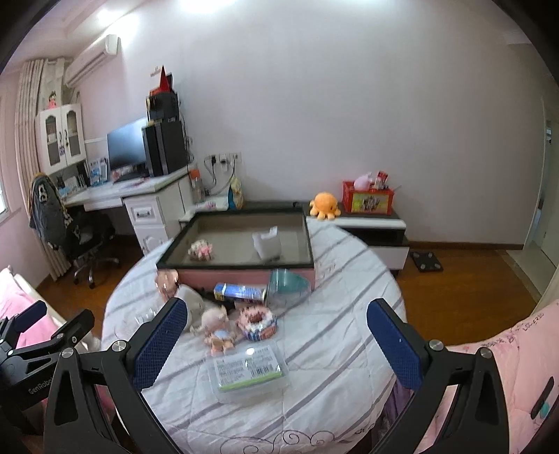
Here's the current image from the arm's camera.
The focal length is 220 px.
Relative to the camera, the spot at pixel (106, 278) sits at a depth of 146 centimeters.
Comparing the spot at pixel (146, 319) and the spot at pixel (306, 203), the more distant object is the spot at pixel (306, 203).
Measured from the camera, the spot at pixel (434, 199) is 140 centimeters away.
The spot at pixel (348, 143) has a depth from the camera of 133 centimeters.
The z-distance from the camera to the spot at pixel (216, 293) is 32 centimeters.
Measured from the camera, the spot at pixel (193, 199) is 152 centimeters away.
